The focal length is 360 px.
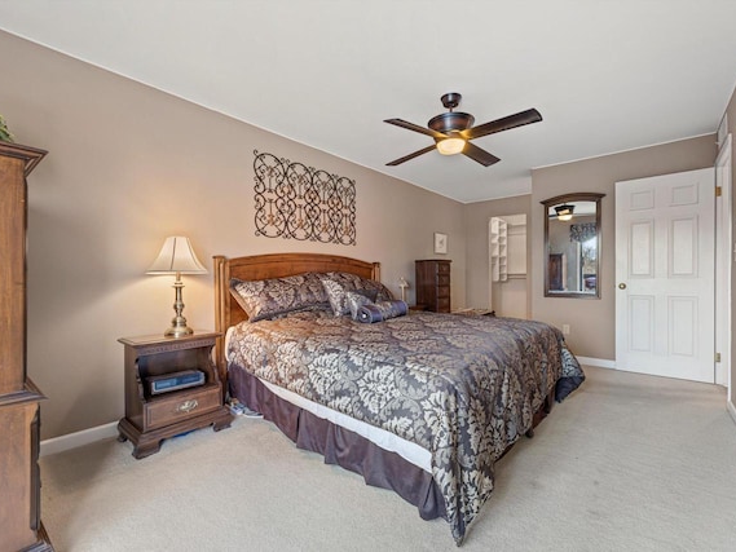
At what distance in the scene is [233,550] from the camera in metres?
1.47

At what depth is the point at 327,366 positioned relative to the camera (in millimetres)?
1998

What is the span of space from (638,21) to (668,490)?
8.33ft

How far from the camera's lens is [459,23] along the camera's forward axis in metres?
2.00

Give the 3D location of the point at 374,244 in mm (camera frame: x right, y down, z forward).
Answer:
(90, -403, 4649)

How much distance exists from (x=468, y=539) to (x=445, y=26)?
8.46 feet

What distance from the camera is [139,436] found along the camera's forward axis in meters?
2.24

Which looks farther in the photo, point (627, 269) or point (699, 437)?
point (627, 269)

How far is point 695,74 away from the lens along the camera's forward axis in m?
2.45

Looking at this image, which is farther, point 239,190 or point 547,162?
point 547,162

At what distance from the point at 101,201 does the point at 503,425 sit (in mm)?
2896

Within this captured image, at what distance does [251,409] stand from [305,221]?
1.90m

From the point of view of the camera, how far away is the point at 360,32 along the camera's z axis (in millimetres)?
2095

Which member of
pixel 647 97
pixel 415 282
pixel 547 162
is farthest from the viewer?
pixel 415 282

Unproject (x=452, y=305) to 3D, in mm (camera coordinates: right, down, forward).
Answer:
(1450, 511, 6080)

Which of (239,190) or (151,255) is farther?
(239,190)

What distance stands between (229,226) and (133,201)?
733mm

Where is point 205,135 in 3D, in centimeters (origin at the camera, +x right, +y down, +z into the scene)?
(-135, -117, 303)

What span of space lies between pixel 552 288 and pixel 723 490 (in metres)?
3.00

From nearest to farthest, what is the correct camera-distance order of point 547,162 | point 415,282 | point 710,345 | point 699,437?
point 699,437 < point 710,345 < point 547,162 < point 415,282

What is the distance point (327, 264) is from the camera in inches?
156

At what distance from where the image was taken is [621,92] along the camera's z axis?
270cm

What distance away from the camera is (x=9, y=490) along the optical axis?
1377 mm
